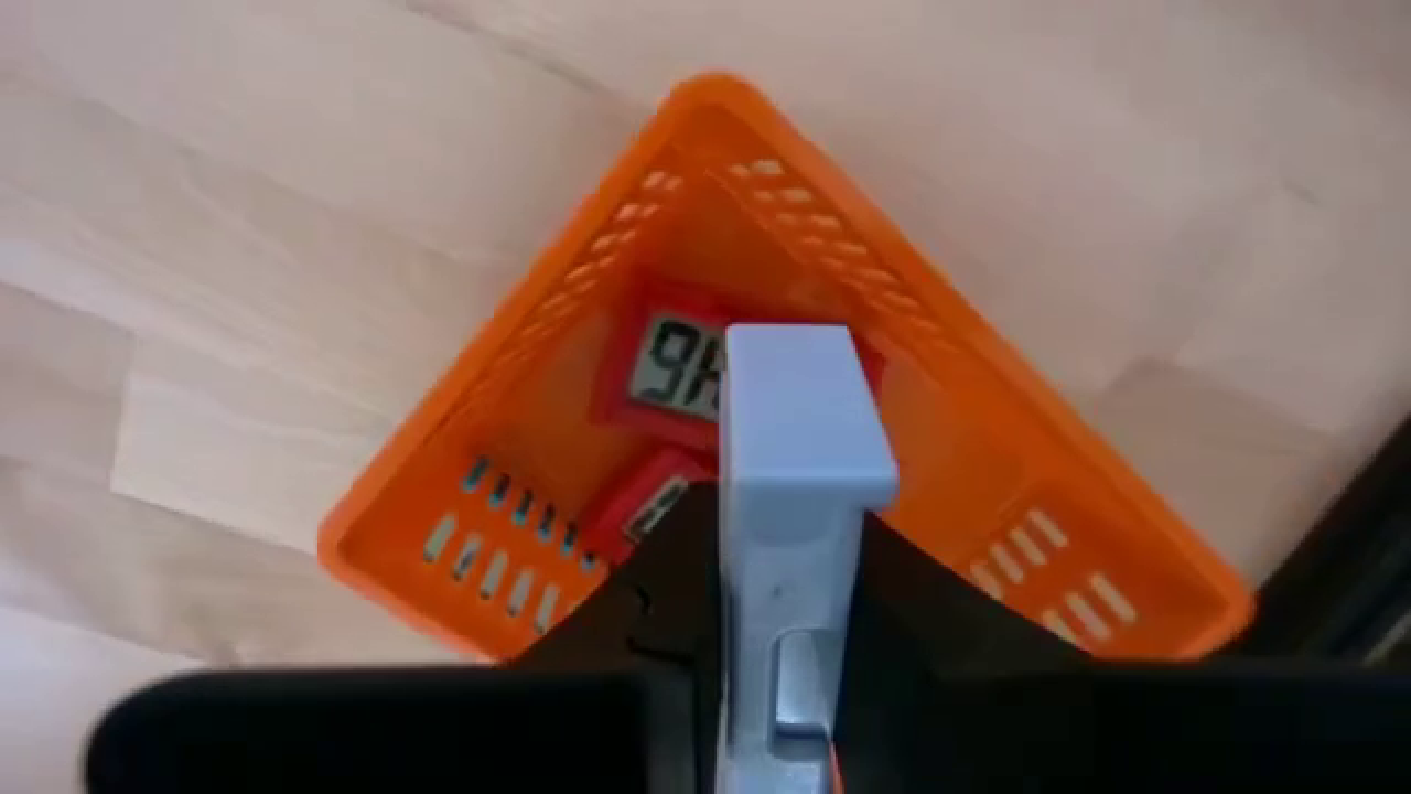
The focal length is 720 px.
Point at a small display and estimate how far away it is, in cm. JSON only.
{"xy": [677, 365], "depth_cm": 16.8}
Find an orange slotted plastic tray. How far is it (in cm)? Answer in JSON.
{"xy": [728, 212], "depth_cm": 16.3}
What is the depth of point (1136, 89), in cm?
15.6
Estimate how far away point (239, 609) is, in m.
0.195
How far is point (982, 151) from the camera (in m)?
0.160
